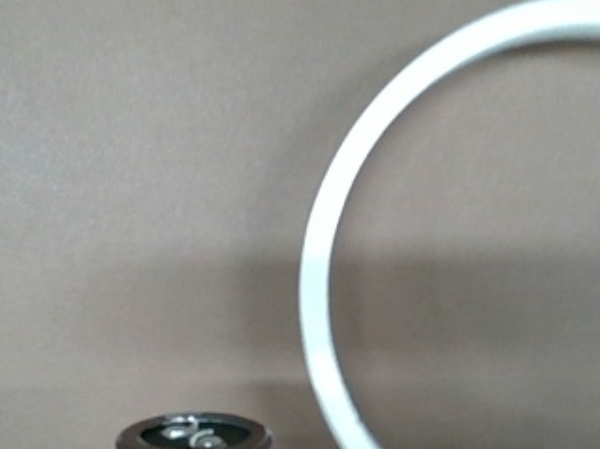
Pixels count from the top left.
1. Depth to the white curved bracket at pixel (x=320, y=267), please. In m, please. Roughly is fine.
~0.20 m.
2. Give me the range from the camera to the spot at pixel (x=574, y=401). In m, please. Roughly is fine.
~0.23 m.
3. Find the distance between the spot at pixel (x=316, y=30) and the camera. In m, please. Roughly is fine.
~0.22 m.
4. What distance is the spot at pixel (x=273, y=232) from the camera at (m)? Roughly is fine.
~0.22 m.
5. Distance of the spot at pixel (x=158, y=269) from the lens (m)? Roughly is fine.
~0.22 m.
